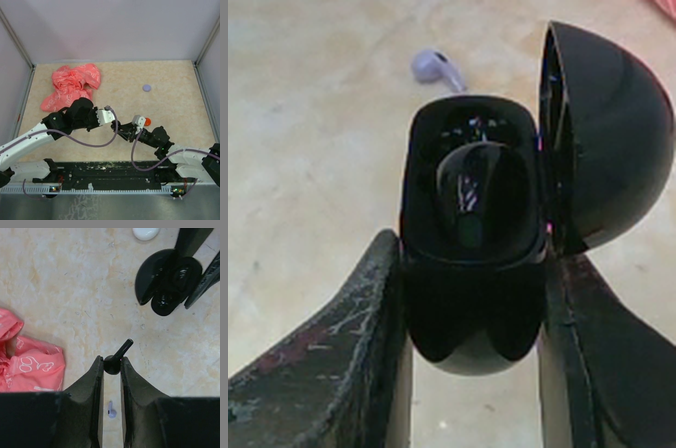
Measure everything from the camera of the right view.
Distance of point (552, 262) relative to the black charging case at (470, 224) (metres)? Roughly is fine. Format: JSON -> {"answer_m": 0.02}
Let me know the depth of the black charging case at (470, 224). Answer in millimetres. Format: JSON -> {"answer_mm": 113}
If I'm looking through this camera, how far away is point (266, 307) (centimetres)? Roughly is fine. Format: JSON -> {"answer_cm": 35}
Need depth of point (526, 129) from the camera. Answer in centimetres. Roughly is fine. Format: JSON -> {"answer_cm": 13}
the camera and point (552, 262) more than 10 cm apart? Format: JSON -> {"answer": true}
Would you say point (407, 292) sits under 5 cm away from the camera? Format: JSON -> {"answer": false}
